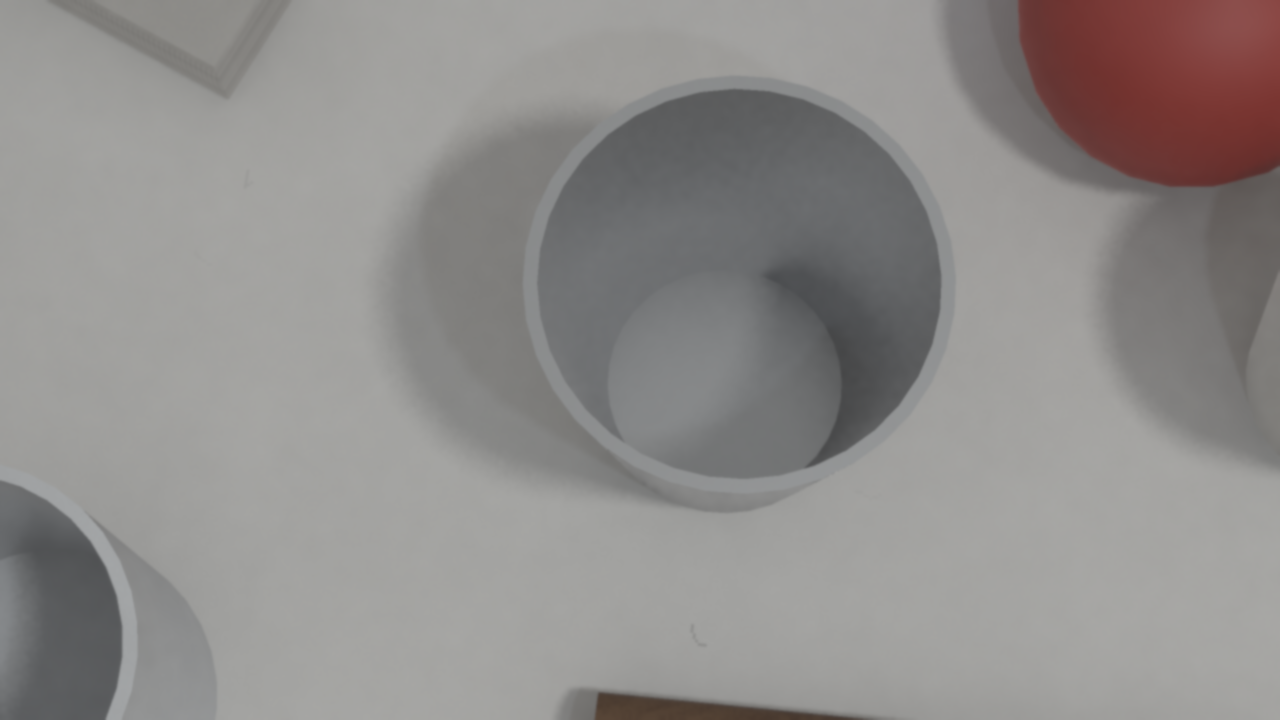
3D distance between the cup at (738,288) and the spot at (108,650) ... 6.9 inches
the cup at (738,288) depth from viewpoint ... 24.7 inches
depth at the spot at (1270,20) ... 22.4 inches
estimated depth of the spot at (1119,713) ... 23.9 inches
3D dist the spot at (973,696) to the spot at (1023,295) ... 4.0 inches
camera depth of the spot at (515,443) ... 24.5 inches
